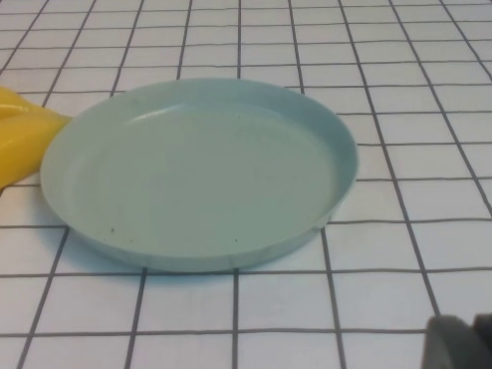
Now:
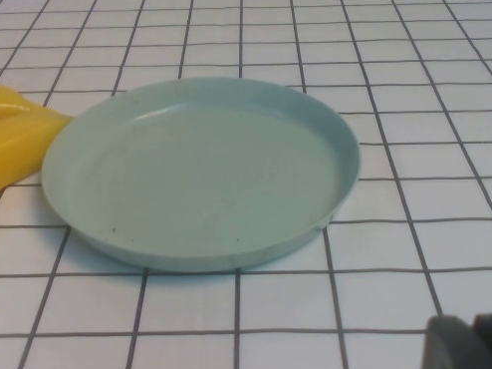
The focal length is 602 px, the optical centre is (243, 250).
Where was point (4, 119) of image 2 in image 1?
[3, 119]
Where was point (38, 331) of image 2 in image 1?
[37, 331]
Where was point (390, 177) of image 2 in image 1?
[388, 177]
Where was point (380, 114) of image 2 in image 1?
[378, 115]
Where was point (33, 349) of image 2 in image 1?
[32, 349]
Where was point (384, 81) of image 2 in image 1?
[382, 82]
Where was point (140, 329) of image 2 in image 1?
[139, 329]
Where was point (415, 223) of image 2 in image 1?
[413, 224]
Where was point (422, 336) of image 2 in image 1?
[422, 336]
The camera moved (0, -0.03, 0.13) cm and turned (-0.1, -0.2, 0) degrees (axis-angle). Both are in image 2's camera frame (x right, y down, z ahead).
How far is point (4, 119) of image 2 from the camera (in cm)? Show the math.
In image 1: (3, 119)
Lens distortion: small
With the camera's turn undone = (3, 119) rotated by (0.1, 0.2, 0) degrees = (5, 118)
Shift in x = 5 − 4 = 1 px, too small to triangulate
Estimated depth ≈ 38.6 cm
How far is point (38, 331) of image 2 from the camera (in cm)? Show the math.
In image 1: (37, 331)
Lens distortion: small
With the camera's turn undone = (37, 331) rotated by (0.1, 0.2, 0) degrees = (39, 330)
Shift in x = 39 − 38 = 1 px, too small to triangulate
Estimated depth ≈ 30.0 cm
